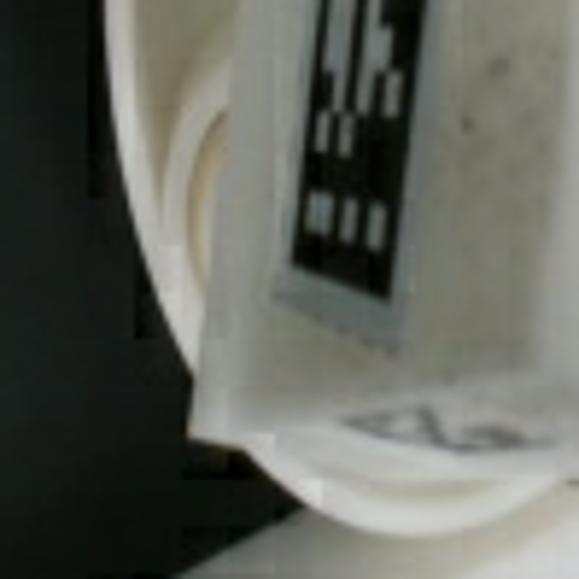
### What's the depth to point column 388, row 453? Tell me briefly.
The estimated depth of point column 388, row 453 from the camera is 15.7 centimeters.

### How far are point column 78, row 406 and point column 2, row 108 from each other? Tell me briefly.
A string stretched from point column 78, row 406 to point column 2, row 108 would measure 3.6 centimeters.

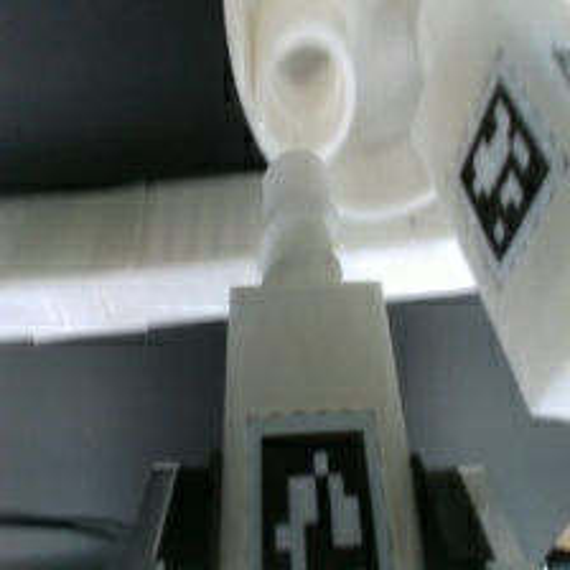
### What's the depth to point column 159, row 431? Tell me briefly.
The estimated depth of point column 159, row 431 from the camera is 27.3 centimeters.

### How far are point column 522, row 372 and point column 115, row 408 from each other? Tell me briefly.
A string stretched from point column 522, row 372 to point column 115, row 408 would measure 23.3 centimeters.

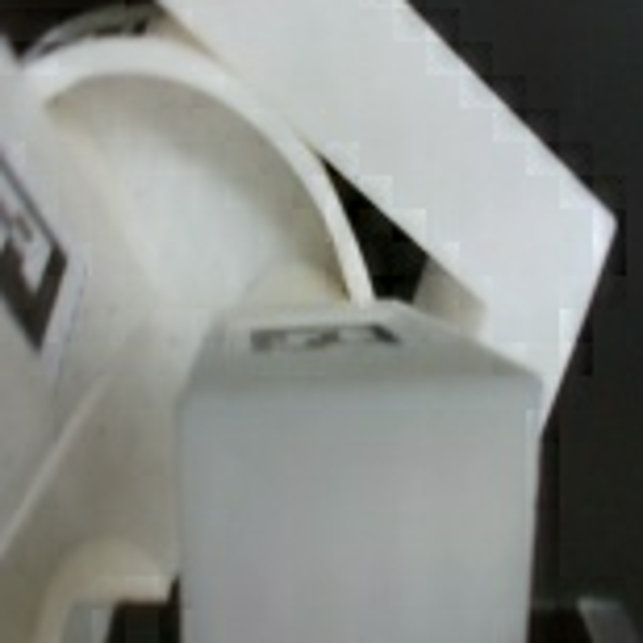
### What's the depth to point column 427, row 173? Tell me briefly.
The estimated depth of point column 427, row 173 from the camera is 12.5 centimeters.

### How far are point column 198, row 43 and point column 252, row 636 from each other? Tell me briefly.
A string stretched from point column 198, row 43 to point column 252, row 636 would measure 6.7 centimeters.

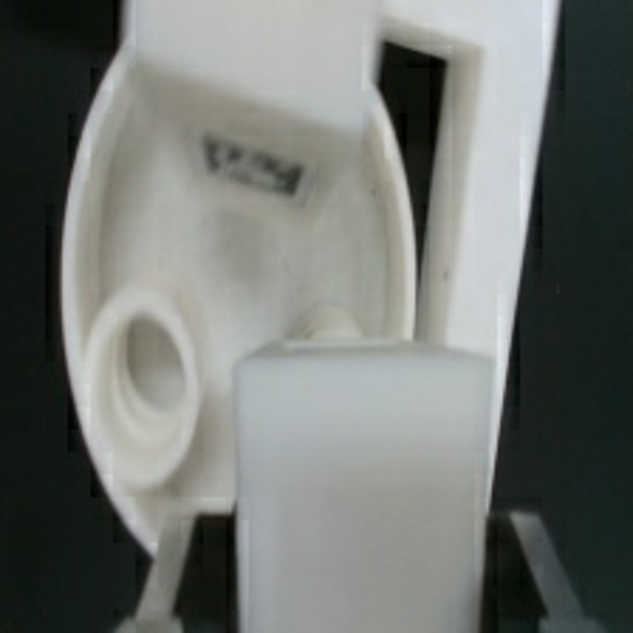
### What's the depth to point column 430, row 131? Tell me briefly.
The estimated depth of point column 430, row 131 from the camera is 15.5 centimeters.

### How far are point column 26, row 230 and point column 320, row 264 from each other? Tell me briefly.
A string stretched from point column 26, row 230 to point column 320, row 264 would measure 9.8 centimeters.

